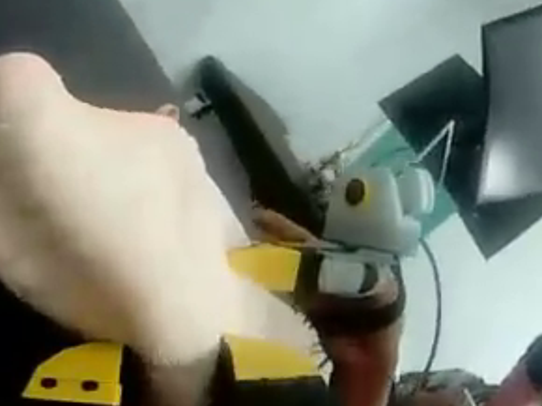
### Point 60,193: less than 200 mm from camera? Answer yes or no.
yes

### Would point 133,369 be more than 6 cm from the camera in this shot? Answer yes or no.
yes

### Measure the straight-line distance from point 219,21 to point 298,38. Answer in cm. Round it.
roughly 40 cm

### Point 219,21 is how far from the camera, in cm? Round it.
roughly 84 cm

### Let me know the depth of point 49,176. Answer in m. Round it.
roughly 0.09 m

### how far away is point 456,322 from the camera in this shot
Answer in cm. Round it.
roughly 178 cm

